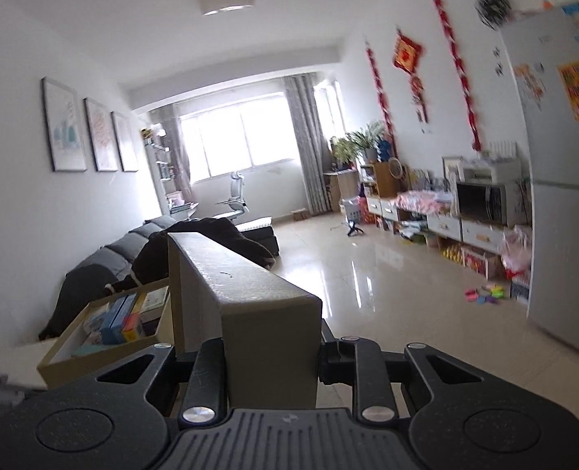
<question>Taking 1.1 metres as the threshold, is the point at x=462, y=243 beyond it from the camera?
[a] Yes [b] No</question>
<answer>a</answer>
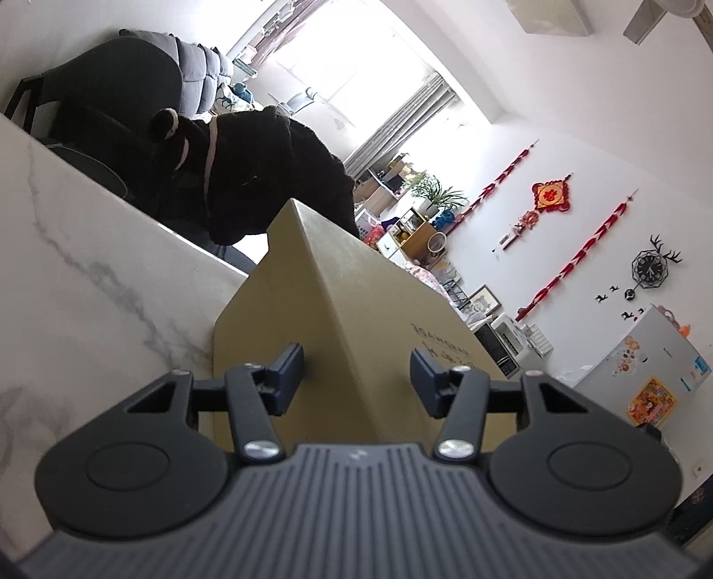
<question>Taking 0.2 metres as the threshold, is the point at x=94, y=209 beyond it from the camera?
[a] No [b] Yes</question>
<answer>b</answer>
